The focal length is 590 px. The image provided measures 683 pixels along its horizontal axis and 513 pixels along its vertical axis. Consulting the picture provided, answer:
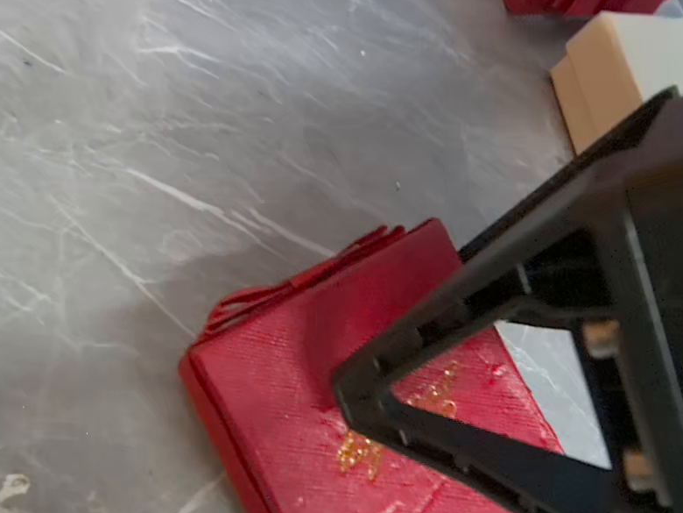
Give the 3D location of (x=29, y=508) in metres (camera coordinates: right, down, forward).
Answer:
(-0.082, 0.062, 0.147)

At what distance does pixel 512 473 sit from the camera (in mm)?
114

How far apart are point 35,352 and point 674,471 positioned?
15.2cm

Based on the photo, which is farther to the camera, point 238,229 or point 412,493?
point 238,229

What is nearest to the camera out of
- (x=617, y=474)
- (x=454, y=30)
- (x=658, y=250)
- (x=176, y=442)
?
(x=658, y=250)

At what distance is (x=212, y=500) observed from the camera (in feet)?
0.543

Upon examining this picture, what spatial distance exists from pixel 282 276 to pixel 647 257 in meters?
0.131

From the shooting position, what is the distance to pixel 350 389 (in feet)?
0.447

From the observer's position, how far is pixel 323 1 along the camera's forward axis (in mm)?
236

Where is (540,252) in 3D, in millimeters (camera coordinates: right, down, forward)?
(30, 0, 91)

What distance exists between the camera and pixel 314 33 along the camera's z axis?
0.753 ft

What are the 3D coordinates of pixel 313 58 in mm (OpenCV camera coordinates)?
(-12, -69, 226)

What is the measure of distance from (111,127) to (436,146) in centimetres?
12.1

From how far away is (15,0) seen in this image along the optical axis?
0.187 m

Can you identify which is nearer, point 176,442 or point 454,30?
point 176,442

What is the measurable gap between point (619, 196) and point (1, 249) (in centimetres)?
15.7

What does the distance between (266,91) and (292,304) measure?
91 millimetres

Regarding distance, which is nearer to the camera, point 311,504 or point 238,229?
point 311,504

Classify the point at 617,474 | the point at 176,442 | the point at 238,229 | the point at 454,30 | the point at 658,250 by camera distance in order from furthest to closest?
the point at 454,30, the point at 238,229, the point at 176,442, the point at 617,474, the point at 658,250

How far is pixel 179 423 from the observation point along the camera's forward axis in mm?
168

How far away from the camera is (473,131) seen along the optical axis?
0.810ft

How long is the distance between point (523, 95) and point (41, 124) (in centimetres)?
19.3

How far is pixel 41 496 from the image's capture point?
14.9cm
